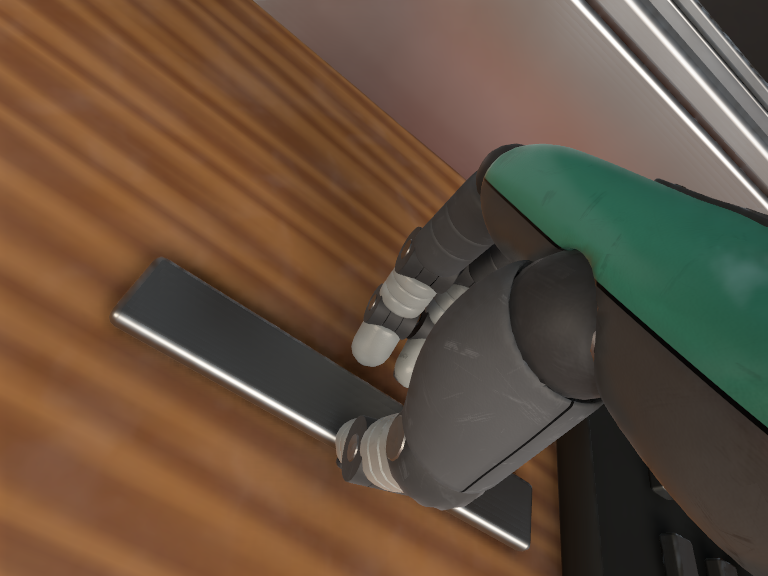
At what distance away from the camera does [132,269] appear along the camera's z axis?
19.9 centimetres

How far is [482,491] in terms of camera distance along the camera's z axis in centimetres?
12.4

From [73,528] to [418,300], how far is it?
141 millimetres

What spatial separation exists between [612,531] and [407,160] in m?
0.274

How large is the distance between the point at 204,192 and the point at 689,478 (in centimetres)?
22.5

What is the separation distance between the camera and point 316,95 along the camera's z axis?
329mm

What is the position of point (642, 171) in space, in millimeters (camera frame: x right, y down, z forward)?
(332, -150, 629)

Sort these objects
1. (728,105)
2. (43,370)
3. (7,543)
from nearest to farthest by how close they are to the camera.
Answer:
(7,543) → (43,370) → (728,105)

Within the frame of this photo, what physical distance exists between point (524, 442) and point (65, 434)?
0.146 meters

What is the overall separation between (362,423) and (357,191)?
17.3cm

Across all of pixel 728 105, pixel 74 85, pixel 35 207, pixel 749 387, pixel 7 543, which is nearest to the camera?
pixel 749 387

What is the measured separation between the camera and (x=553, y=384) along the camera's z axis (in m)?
0.096

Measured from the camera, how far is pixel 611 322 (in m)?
0.083

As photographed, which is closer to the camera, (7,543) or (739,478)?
(739,478)

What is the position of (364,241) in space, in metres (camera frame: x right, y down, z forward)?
(-0.012, -0.027, 0.289)

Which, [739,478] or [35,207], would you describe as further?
[35,207]

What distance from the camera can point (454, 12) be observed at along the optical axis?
0.555 metres

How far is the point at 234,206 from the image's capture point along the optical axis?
24.5 centimetres

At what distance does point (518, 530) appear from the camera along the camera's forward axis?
24.0cm

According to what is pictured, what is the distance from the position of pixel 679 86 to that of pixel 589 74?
0.314 ft

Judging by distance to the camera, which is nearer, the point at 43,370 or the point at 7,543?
the point at 7,543

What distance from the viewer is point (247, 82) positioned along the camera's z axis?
0.967 ft

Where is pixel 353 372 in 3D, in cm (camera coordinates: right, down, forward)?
(-1.5, 4.1, 24.0)
